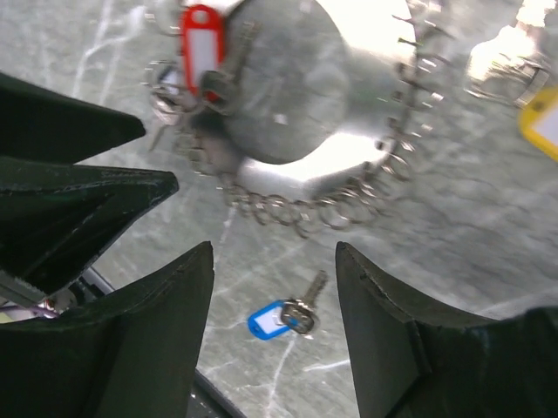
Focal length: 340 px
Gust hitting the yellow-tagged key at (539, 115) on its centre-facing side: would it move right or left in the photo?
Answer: right
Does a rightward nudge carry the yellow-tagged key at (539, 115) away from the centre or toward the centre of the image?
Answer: away from the centre
